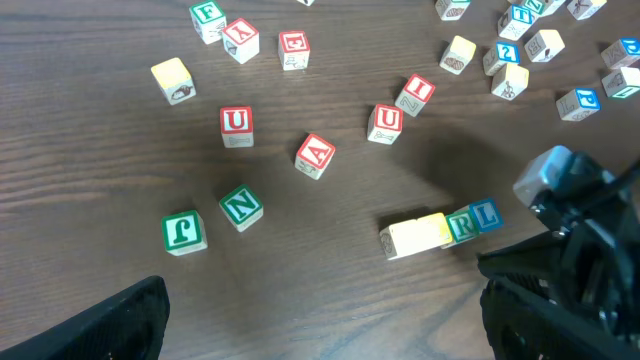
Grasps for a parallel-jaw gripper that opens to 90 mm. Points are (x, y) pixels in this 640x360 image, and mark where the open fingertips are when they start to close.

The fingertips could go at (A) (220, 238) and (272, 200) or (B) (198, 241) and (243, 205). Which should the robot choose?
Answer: A

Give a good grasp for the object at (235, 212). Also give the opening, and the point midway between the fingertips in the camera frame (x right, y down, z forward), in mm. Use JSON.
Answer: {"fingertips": [[219, 229], [264, 195]], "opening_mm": 52, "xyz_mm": [-76, 30, 308]}

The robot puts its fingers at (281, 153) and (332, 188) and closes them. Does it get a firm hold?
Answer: Yes

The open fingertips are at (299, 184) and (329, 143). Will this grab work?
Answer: Yes

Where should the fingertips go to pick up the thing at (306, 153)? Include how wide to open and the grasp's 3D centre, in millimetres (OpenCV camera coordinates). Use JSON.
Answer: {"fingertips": [[292, 148], [334, 176]], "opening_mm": 52, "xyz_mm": [-9, -19, 338]}

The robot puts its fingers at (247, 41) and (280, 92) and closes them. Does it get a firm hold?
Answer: No

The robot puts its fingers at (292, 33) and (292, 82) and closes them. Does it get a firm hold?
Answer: Yes

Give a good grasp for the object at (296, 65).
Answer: [[269, 57], [314, 57]]

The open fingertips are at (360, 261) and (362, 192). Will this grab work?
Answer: No

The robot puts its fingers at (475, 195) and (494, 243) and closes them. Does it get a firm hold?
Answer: No

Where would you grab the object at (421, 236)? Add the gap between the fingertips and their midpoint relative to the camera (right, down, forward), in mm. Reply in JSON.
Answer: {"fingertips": [[428, 208], [448, 258]], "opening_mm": 53, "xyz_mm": [119, 54, 334]}

